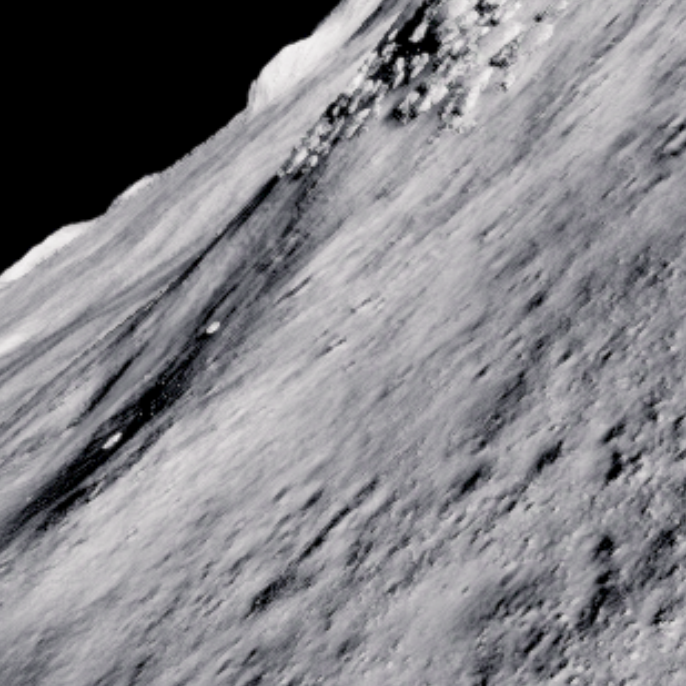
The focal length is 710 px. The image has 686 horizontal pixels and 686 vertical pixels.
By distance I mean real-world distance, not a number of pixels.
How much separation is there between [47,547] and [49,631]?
3957mm

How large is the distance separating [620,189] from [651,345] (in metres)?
5.06

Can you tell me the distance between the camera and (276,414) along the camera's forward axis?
1645 centimetres

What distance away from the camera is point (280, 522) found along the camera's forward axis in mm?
12815

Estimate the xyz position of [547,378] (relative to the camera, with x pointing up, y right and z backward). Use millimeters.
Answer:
(-644, 3208, -11407)

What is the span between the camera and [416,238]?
63.5 feet

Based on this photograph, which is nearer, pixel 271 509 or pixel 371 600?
pixel 371 600

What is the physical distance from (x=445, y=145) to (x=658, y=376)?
14.8 metres

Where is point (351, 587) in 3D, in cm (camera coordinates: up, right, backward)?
(-371, 13, -1025)

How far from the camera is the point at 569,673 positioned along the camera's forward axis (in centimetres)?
704

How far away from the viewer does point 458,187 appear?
65.7 ft

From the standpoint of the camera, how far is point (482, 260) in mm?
16007

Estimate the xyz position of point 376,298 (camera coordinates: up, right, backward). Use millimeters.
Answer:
(951, 794, -18175)

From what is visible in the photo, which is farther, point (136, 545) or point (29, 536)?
point (29, 536)

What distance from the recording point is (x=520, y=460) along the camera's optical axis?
10278mm

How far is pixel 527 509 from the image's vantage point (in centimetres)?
942

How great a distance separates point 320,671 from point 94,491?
12033 millimetres

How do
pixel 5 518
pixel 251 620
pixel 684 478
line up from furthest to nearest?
pixel 5 518 → pixel 251 620 → pixel 684 478

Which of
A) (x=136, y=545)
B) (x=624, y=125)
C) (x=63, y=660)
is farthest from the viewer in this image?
(x=624, y=125)

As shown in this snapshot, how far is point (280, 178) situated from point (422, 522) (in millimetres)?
29551

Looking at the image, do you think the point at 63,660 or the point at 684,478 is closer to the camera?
the point at 684,478

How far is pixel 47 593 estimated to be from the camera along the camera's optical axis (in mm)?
15869

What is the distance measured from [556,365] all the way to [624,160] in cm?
588
